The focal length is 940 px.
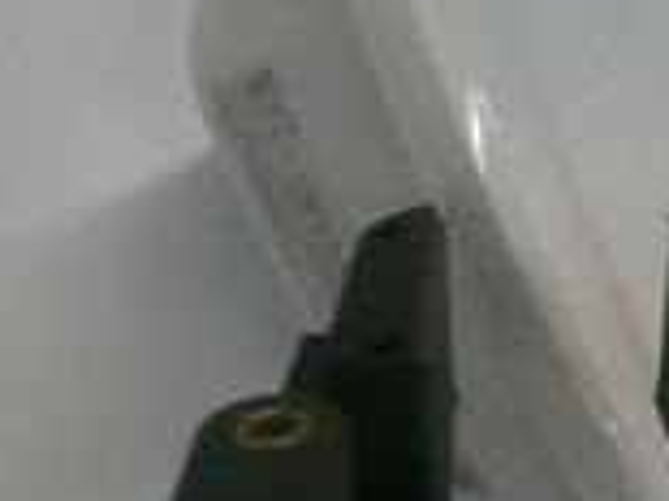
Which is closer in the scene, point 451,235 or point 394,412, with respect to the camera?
point 394,412

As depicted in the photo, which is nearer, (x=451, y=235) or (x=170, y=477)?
(x=451, y=235)

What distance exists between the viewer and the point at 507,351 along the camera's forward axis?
11.5 cm

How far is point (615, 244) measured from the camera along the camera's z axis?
0.115m

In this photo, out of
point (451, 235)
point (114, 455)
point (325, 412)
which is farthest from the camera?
point (114, 455)

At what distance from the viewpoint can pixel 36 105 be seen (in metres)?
0.176

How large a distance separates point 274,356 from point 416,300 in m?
0.082

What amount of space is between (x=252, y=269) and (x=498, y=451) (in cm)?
6.3

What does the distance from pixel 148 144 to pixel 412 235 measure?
89mm

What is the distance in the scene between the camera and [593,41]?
127mm

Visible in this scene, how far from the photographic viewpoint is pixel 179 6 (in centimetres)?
19.5

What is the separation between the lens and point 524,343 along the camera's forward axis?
111mm

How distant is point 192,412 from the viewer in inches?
6.30

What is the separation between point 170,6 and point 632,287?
0.386 feet

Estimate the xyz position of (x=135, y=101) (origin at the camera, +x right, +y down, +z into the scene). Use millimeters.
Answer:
(-35, -27, 183)

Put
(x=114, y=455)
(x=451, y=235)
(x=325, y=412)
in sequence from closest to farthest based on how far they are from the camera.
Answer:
(x=325, y=412), (x=451, y=235), (x=114, y=455)

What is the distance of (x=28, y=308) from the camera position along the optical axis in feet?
0.524

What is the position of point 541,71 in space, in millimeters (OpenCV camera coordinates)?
(27, -23, 119)

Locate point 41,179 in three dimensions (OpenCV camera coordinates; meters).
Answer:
(-0.048, -0.012, 0.170)

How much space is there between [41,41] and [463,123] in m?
0.102

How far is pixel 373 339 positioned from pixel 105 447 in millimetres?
84

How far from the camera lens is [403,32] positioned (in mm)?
109
